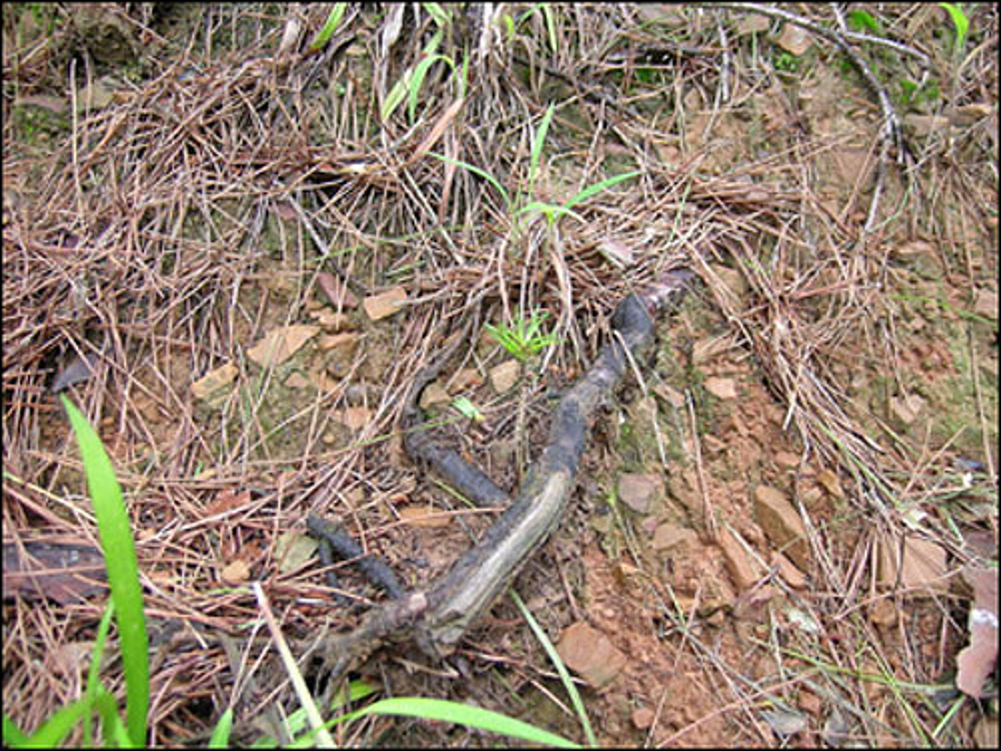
The camera sees the clump of green grass near (x=523, y=335) at a depth of 79.7 cm.
The photo places the small rock near (x=781, y=523) at a depth of 80.6 cm.
The camera's distance to the dark tree root near (x=519, y=519) comes out to 75.8 cm.
As the crow flies, the clump of green grass near (x=523, y=335) to the dark tree root near (x=519, y=519) is 15.1 cm.
A string stretched from the small rock near (x=781, y=523) to the green grass blade near (x=539, y=147) would measure 39.0 cm.
The distance from point (x=733, y=241) to point (x=17, y=585) is 69.6 cm.
